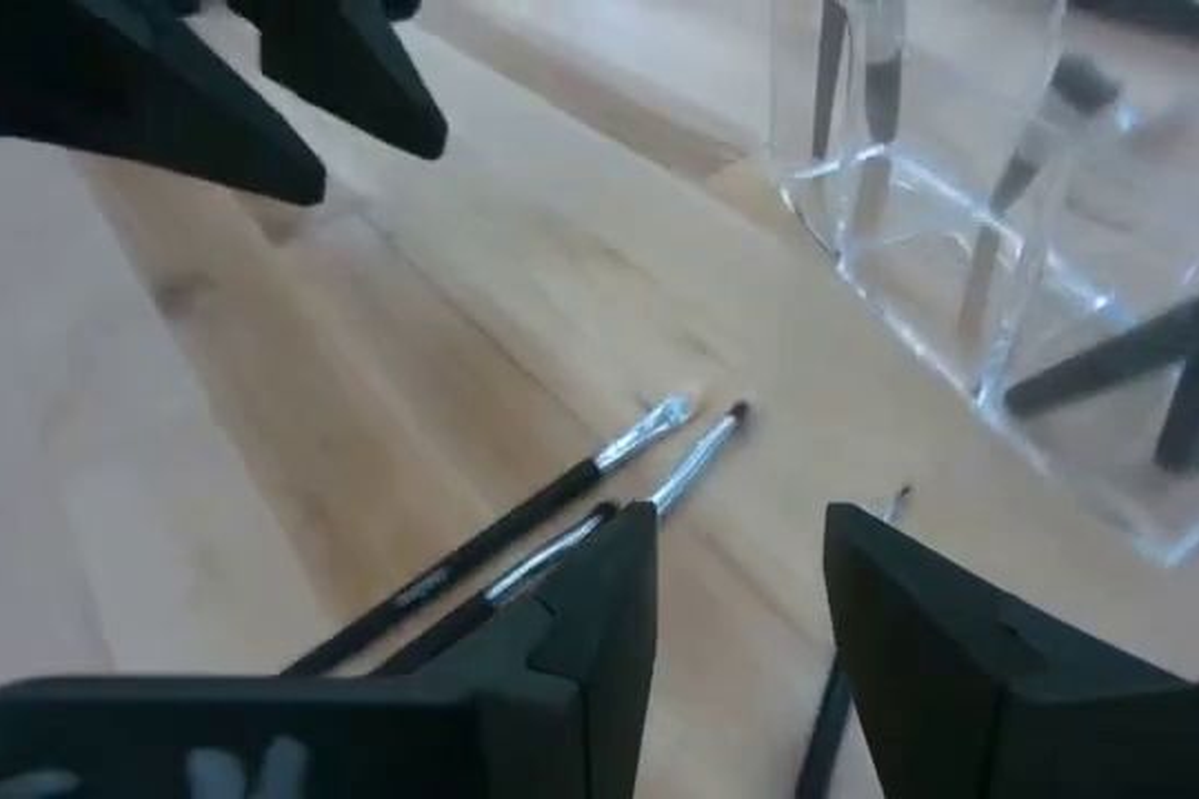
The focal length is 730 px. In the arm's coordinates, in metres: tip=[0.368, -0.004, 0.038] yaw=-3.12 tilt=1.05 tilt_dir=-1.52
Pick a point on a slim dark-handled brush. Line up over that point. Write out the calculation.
Slim dark-handled brush: at (420, 591)
Spot straight below the gripper: (738, 671)
Error right in the image ~ -0.076 m
Error up in the image ~ 0.022 m
Image right, in the arm's axes = (cos(yaw), sin(yaw)) = (cos(-3.12), sin(-3.12)) = (-1.000, -0.022)
Image up, in the arm's axes = (-sin(yaw), cos(yaw)) = (0.022, -1.000)
Move = error right * image right + error up * image up = -0.076 * (-1.000, -0.022) + 0.022 * (0.022, -1.000) = (0.076, -0.020) m
New position = tip + move = (0.368, -0.004) + (0.076, -0.020) = (0.444, -0.024) m
Distance to move = sqrt(0.076**2 + (-0.020)**2) = 0.079 m
Lined up before moving (within 0.02 m)? 0.079 >= 0.02, so no
